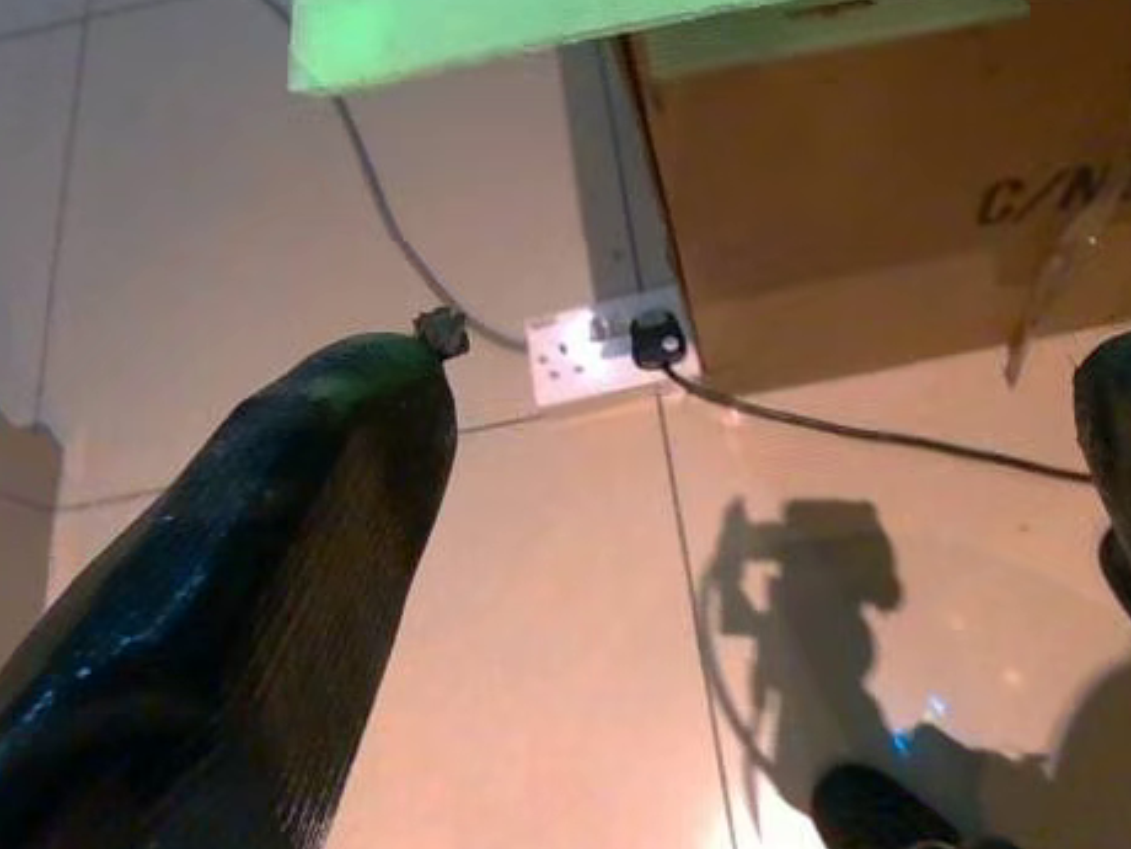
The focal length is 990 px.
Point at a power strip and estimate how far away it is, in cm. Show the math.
Position in the image: (579, 348)
Endpoints: (597, 302), (620, 393)
Span in the image = √((620 − 597)² + (393 − 302)²) = 94 px
Real span ≈ 7.8 cm
Depth = focal length × real span / span in the image = 990 × 7.8 / 94 = 82.1 cm
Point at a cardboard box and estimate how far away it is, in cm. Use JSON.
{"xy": [847, 200], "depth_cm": 54.1}
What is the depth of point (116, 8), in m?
0.985
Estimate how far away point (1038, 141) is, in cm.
52.0
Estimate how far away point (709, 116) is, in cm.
46.0
